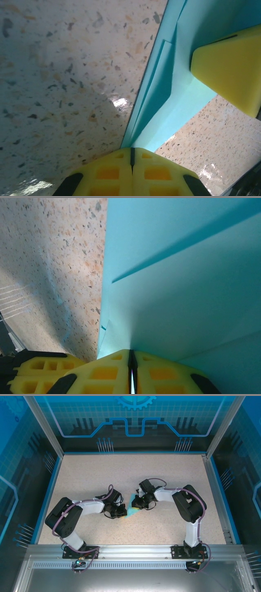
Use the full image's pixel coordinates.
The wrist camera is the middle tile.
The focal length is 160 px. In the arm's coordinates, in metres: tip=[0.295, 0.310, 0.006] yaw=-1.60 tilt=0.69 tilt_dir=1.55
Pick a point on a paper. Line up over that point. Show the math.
Paper: at (183, 292)
Going straight down, the gripper lands at: (134, 356)
Gap right in the image ~ 0.024 m
Gap up in the image ~ 0.049 m
Image right, in the arm's axes = (cos(yaw), sin(yaw)) = (cos(-1.60), sin(-1.60)) = (-0.029, -1.000)
Image up, in the arm's axes = (-sin(yaw), cos(yaw)) = (1.000, -0.029)
Move = gap right * image right + gap up * image up = 0.024 * (-0.029, -1.000) + 0.049 * (1.000, -0.029) = (0.048, -0.025) m
Target = tip + move = (0.295, 0.310) + (0.048, -0.025) = (0.343, 0.285) m
Distance to move = sqrt(0.048**2 + (-0.025)**2) = 0.054 m
Lined up before moving (within 0.02 m)? 0.054 >= 0.02, so no
